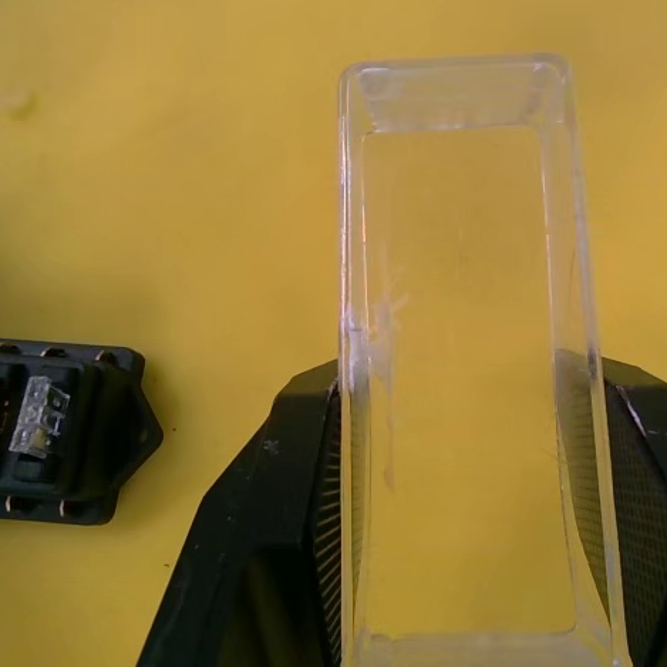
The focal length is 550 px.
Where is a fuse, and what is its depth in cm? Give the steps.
Location: (43, 411)
Opposite edges: (30, 454), (50, 383)
Span in pixels = √((50 − 30)² + (454 − 383)²) = 74 px
True span ≈ 1.8 cm
Distance from the camera = focal length × true span / span in pixels = 550 × 1.8 / 74 = 13.4 cm
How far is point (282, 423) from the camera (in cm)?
7.2
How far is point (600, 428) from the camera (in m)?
0.08
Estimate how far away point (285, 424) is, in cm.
7.2
